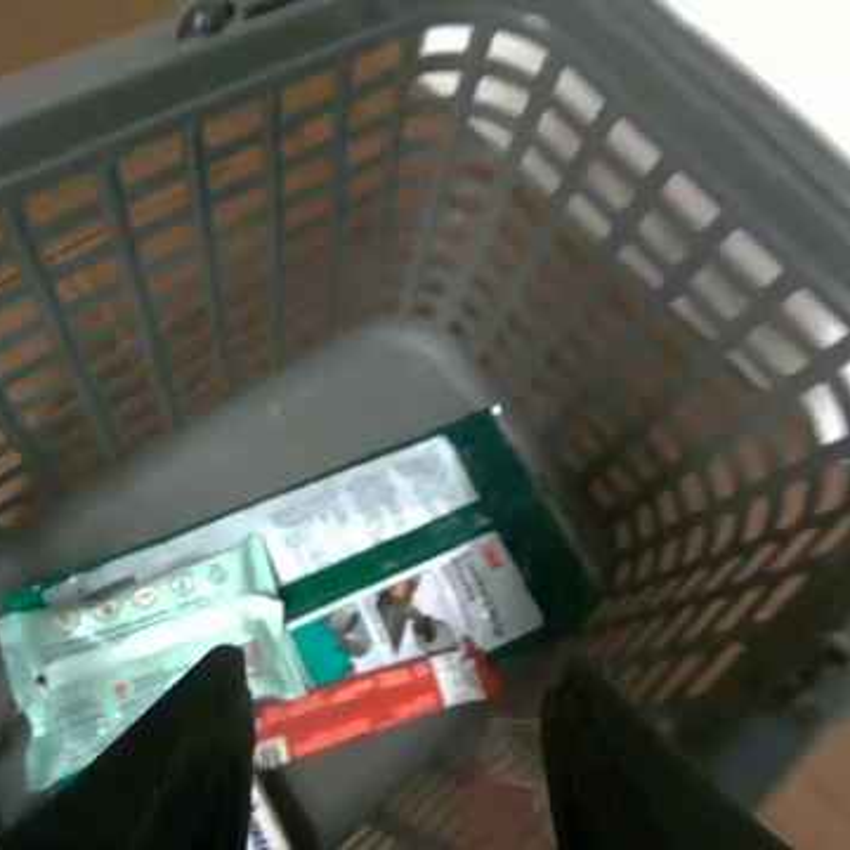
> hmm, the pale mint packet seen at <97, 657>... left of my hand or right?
Left
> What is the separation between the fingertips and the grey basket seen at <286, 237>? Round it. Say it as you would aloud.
Twelve inches
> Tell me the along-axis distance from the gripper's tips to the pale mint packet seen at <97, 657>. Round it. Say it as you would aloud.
Eight inches
